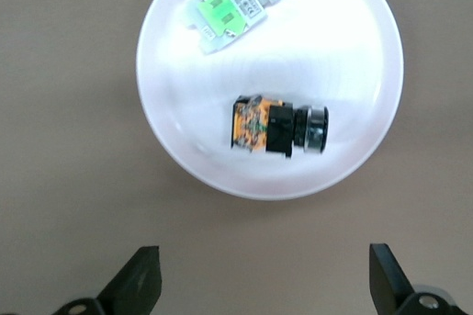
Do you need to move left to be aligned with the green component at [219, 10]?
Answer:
Yes.
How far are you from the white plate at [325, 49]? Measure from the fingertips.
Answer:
15.2 cm.
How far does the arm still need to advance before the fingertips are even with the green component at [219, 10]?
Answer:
7.5 cm.
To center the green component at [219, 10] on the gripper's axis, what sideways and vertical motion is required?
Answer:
Left 3.2 cm, then up 12.2 cm.
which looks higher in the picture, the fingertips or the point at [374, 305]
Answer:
The fingertips.
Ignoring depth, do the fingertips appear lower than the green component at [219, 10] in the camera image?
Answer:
Yes.
